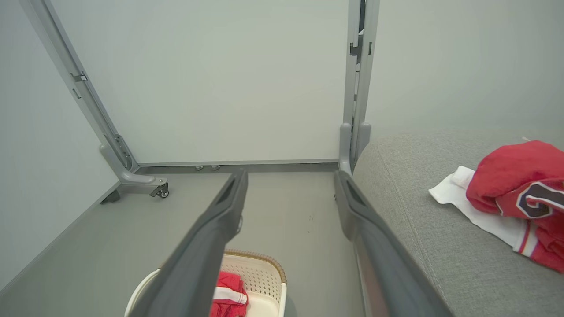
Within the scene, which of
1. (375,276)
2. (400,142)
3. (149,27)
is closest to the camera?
(375,276)

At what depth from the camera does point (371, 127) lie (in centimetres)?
78.8

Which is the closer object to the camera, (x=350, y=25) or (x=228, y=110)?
(x=350, y=25)

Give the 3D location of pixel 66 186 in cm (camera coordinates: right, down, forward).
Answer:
(-72.6, 9.7, 70.0)

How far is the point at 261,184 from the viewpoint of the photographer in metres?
0.914

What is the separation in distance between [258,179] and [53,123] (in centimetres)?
72.0

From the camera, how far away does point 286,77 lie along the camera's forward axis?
72.7 centimetres

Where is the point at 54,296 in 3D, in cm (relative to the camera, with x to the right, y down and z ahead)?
(-68.2, 41.9, 60.0)

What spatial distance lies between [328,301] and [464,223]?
386 mm

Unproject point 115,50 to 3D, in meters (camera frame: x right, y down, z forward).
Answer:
(-0.581, -0.372, 0.731)

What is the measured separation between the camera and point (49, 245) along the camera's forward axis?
646 millimetres

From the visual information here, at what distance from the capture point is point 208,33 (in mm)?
676

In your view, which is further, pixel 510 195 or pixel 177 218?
pixel 177 218

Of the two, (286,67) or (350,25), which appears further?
(286,67)

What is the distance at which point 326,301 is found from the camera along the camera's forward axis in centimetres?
52.3

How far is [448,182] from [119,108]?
1080 mm

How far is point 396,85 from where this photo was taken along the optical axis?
700 millimetres

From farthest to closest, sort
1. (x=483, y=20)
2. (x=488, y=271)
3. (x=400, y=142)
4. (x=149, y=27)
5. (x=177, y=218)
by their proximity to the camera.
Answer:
(x=177, y=218)
(x=149, y=27)
(x=483, y=20)
(x=400, y=142)
(x=488, y=271)

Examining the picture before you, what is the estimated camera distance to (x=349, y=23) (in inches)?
24.61

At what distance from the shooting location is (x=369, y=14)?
60.7 cm

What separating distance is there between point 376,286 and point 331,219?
0.700m

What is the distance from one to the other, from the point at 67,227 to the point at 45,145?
0.281 meters

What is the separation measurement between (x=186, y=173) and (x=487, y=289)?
41.94 inches
